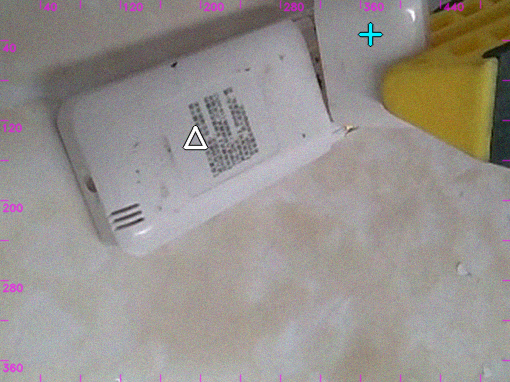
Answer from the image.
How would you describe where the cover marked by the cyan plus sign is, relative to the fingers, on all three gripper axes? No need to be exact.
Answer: 5 centimeters right, then 1 centimeter up, then 13 centimeters forward
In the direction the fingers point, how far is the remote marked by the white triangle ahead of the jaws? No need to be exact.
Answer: 11 centimeters
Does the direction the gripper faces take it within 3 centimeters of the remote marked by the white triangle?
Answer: yes
